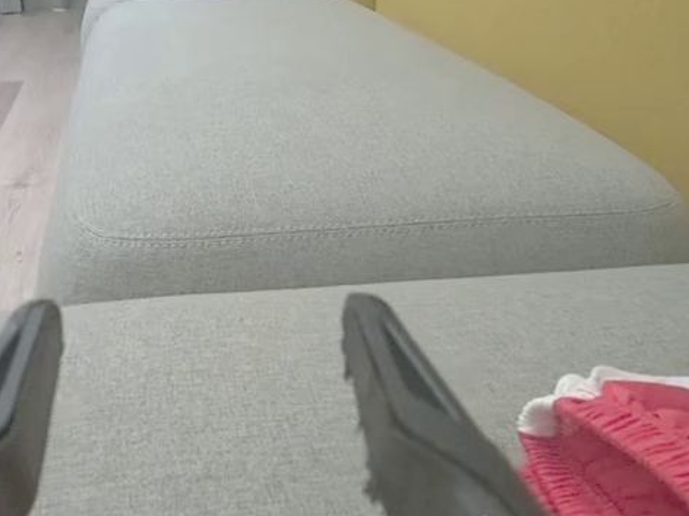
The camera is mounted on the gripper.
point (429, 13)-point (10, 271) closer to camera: point (10, 271)
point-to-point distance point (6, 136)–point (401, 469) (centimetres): 184.1
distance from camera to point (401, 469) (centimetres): 8.5
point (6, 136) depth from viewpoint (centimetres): 168.3
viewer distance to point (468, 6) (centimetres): 114.6
